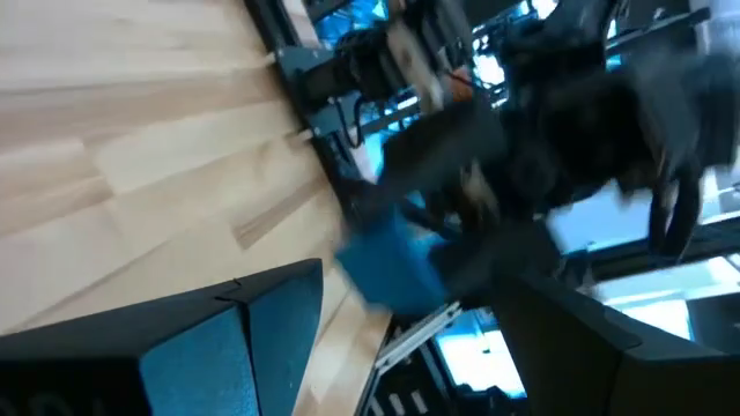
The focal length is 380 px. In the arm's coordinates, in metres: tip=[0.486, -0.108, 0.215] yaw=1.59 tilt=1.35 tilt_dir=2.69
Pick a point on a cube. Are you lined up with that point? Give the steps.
Cube: pixel (387, 260)
Spot straight below the gripper: (1, 379)
Error right in the picture ≈ 0.006 m
Error up in the picture ≈ 0.012 m
Picture right, in the arm's axes = (cos(yaw), sin(yaw)) = (cos(1.59), sin(1.59)) = (-0.019, 1.000)
Picture up, in the arm's axes = (-sin(yaw), cos(yaw)) = (-1.000, -0.019)
Move = error right * picture right + error up * picture up = 0.006 * (-0.019, 1.000) + 0.012 * (-1.000, -0.019) = (-0.012, 0.006) m
New position = tip + move = (0.486, -0.108) + (-0.012, 0.006) = (0.474, -0.102) m
Length of the move = sqrt((-0.012)^2 + 0.006^2) = 0.013 m
Lined up (within 0.02 m)? 0.013 < 0.02, so yes
